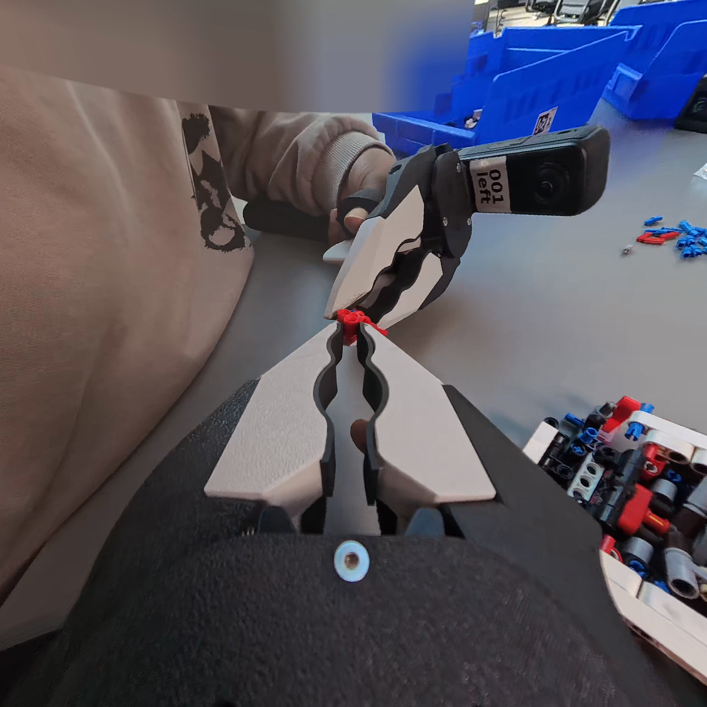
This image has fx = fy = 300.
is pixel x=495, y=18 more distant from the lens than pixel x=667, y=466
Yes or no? Yes.
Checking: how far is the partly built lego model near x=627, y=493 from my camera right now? About 12.6 centimetres.
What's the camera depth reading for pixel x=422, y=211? About 19.1 centimetres.
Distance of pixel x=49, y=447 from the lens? About 16.2 centimetres.
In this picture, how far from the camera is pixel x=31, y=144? About 14.1 centimetres.
